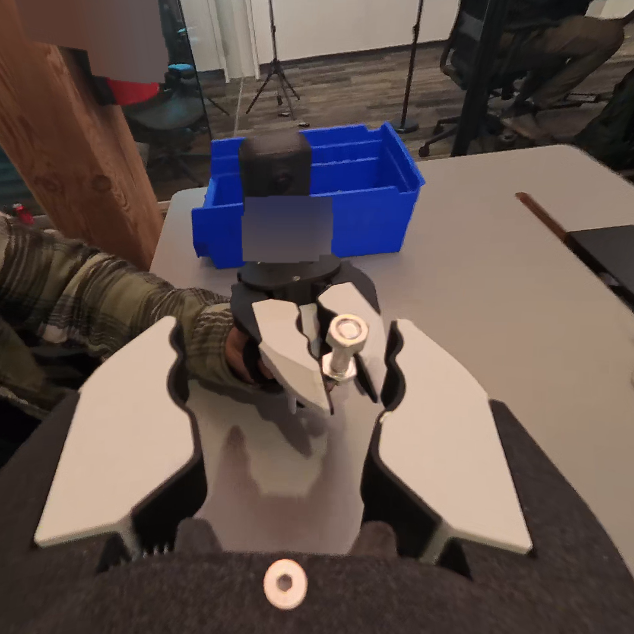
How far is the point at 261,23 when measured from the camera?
409.1cm

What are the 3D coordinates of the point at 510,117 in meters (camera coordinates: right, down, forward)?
(1.178, -1.215, 2.403)

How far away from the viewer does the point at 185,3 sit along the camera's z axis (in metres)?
3.652

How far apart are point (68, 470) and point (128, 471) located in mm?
12

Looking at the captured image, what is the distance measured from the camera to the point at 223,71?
13.721 ft

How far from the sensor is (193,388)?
0.357 meters

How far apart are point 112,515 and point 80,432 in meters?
0.024

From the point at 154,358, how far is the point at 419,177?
1.403ft

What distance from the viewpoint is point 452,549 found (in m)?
0.059

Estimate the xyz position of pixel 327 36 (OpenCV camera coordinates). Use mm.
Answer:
(66, -3202, 4356)

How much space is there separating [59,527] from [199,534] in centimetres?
2.4

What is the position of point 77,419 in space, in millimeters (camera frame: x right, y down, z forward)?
(-55, 24, 74)

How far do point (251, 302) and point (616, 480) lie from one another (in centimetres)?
32.1

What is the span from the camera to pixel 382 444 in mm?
75

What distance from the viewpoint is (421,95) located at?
341.4cm

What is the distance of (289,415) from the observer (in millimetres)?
334

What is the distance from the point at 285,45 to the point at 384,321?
5.042 meters

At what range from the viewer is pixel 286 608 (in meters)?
0.044
